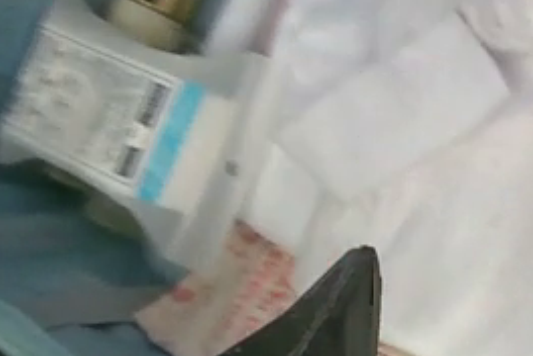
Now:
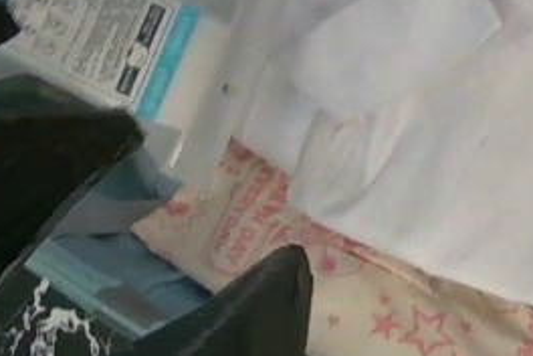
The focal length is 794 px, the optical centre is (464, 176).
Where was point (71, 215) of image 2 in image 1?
[66, 305]
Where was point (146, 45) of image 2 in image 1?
[149, 125]
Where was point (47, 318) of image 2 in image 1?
out of view
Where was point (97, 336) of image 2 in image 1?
out of view
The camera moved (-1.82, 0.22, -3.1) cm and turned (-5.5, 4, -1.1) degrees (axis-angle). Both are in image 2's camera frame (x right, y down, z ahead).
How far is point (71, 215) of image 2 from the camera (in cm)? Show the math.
In image 1: (66, 305)
Lens distortion: small
With the camera's turn undone = (66, 305) rotated by (5.5, -4, 1.1) degrees = (-3, 223)
Disparity in x = -3 − 71 = -74 px
Pixels from centre = -3 − 464 = -467 px
Depth = (focal length × move right − pixels from centre × move ahead) / disparity = (794 × (-1.82) − (-467) × (-3.1)) / (-74) = (-1445.08 − 1447.7) / (-74) = -2892.78 / (-74) = 39.1 cm
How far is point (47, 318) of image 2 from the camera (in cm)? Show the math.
In image 1: out of view, so can't triangulate
Estimated depth ≈ 50.1 cm
